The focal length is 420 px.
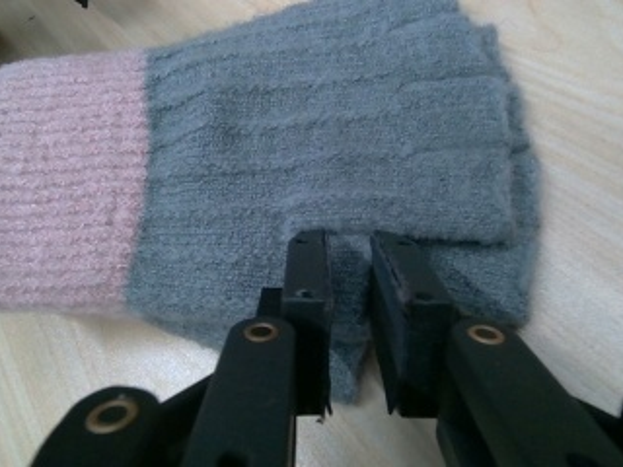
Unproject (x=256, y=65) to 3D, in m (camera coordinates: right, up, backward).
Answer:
(-0.015, 0.045, -0.113)

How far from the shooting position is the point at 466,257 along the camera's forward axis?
0.306 ft

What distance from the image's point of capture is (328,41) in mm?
119

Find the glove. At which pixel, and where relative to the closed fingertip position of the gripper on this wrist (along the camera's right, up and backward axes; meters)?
(285, 146), offset (-0.014, 0.027, 0.011)

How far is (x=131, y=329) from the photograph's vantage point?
13.5cm

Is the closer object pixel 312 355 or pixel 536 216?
pixel 312 355

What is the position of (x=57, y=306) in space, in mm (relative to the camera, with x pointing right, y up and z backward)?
(-69, -20, -113)

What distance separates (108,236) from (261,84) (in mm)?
53

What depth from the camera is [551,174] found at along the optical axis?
12.0cm

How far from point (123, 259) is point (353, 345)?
0.054 metres

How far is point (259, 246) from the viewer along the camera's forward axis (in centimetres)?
9.4

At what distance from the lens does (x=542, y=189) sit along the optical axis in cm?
11.5

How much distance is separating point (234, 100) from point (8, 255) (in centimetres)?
7.5

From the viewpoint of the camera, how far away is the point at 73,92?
0.364 ft

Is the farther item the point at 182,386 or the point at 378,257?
the point at 182,386

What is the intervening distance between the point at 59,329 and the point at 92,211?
0.227 feet

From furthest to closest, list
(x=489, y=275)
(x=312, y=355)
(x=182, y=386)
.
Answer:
1. (x=182, y=386)
2. (x=489, y=275)
3. (x=312, y=355)

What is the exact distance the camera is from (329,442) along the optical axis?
4.25 inches
